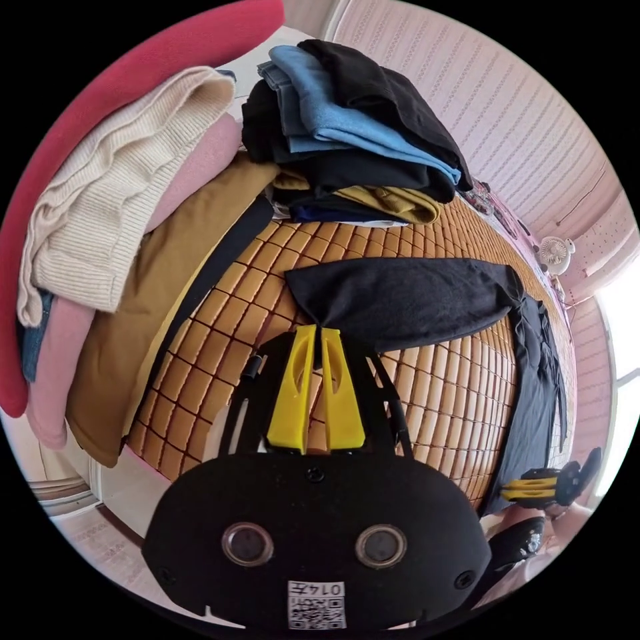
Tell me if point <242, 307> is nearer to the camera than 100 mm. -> No
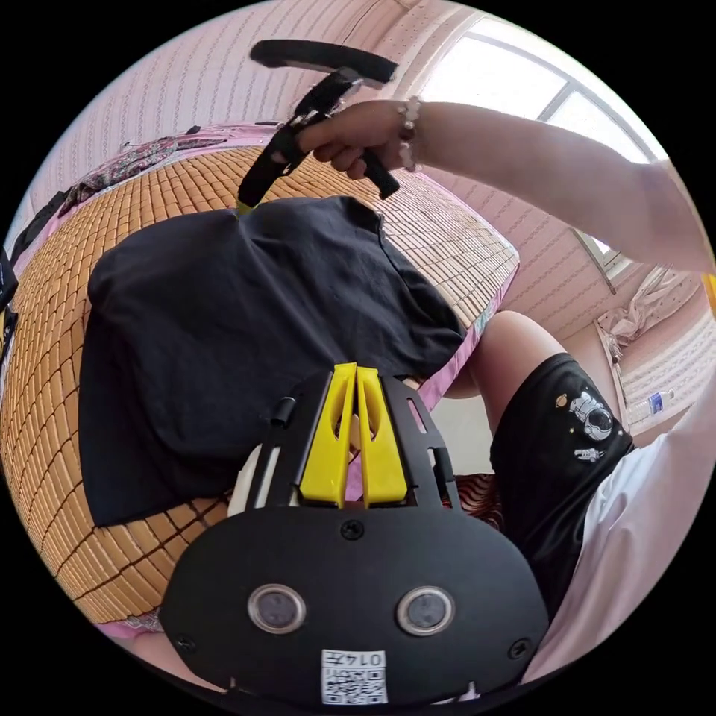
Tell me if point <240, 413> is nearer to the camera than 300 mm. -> Yes
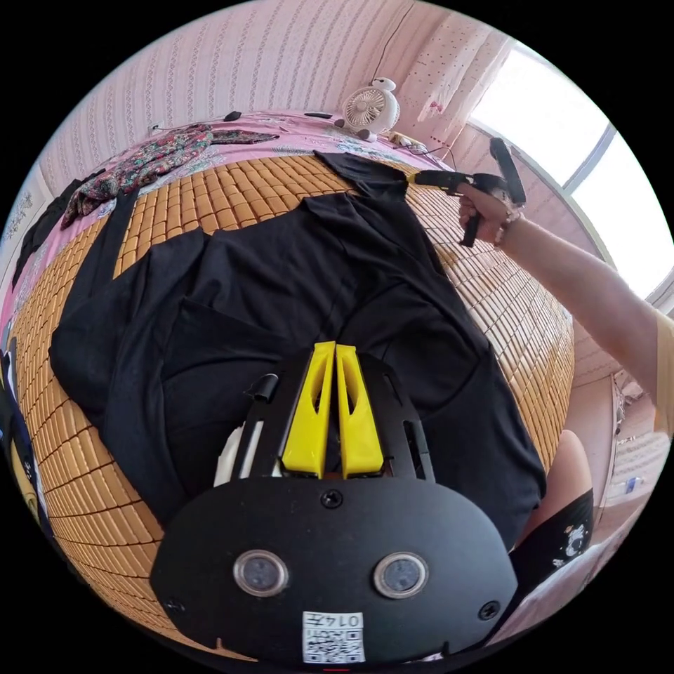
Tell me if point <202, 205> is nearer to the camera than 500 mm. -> Yes
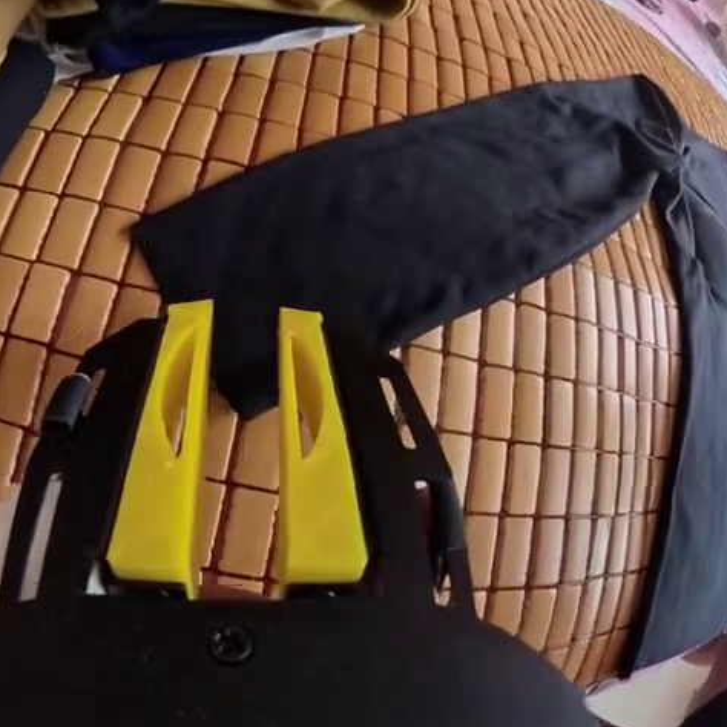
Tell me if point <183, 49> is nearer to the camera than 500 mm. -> Yes
